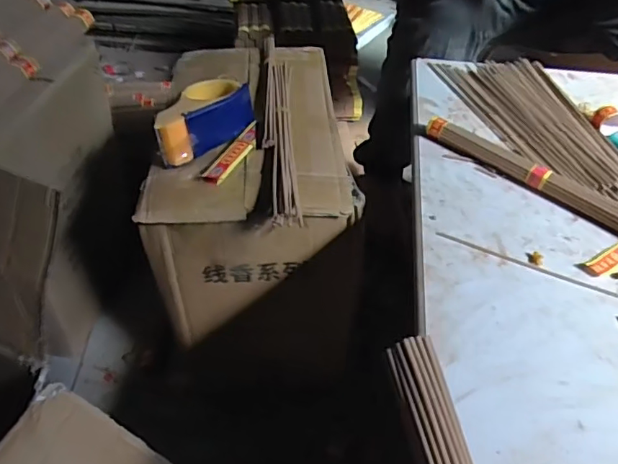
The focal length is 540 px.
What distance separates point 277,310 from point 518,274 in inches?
17.37

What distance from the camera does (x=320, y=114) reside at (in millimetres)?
785

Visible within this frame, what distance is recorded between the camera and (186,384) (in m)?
0.884

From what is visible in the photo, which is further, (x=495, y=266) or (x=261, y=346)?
(x=261, y=346)

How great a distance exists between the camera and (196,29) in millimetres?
1921

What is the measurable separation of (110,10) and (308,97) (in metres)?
1.274

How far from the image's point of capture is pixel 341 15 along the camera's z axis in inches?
53.04

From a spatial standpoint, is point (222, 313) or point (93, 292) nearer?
point (222, 313)

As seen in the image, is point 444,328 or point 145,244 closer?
point 444,328

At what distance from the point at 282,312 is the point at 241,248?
223mm

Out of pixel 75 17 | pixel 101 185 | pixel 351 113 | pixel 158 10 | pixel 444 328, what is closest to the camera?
pixel 444 328

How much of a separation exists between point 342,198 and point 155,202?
0.735ft

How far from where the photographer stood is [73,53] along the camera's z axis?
818 mm

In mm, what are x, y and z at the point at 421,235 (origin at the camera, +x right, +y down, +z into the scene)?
(118, 3, 563)

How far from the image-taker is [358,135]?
144.7cm

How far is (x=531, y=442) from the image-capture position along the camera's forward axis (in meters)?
0.409

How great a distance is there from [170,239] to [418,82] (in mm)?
425

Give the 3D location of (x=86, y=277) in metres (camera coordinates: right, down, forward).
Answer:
(-0.379, 0.077, 0.915)

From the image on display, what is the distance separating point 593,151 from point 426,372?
0.483 meters

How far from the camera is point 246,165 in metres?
0.683

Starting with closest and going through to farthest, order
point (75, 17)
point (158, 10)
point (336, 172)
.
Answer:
point (336, 172), point (75, 17), point (158, 10)

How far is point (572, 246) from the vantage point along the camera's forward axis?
0.555 meters

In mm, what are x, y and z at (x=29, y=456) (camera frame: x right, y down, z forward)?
(-216, 173, 416)
